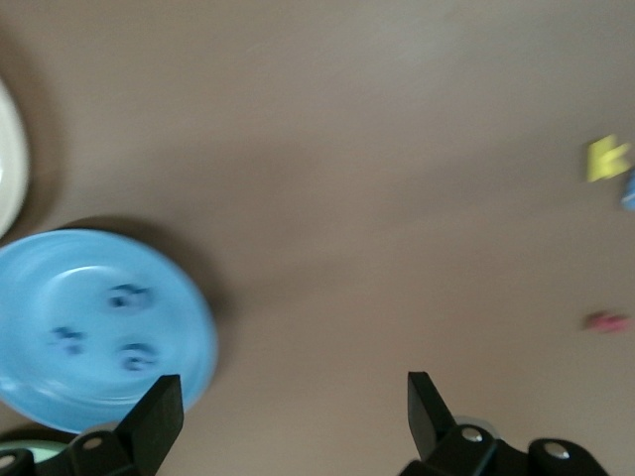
- Using depth, how far is point (x=460, y=44) from the dark red letter at (x=611, y=324), in millimetres?
- about 309 millimetres
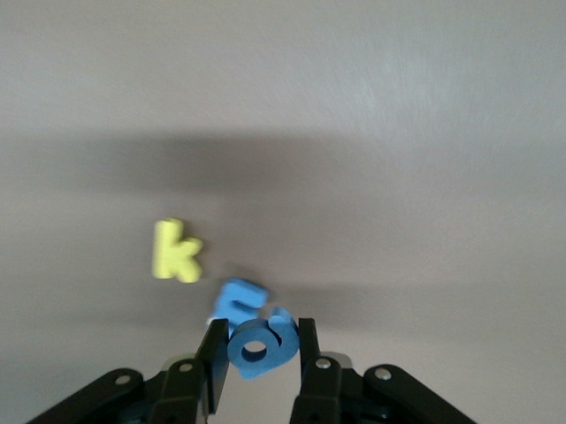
- Using depth, how far is point (x=550, y=155) from point (x=386, y=139), in millimetres?
- about 84 millimetres
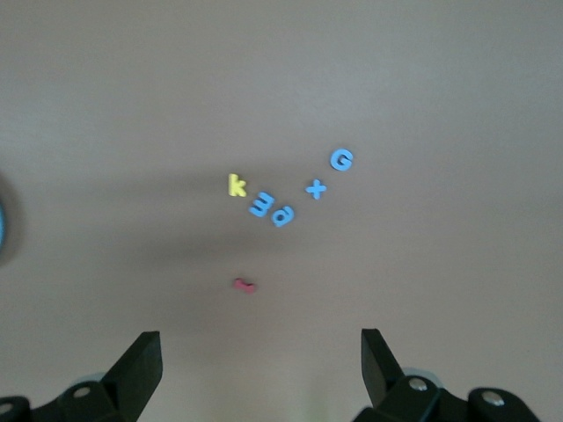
- Using depth, how far is the dark red letter at (x=245, y=286) from point (x=203, y=142), in millimetres?
- about 232 millimetres
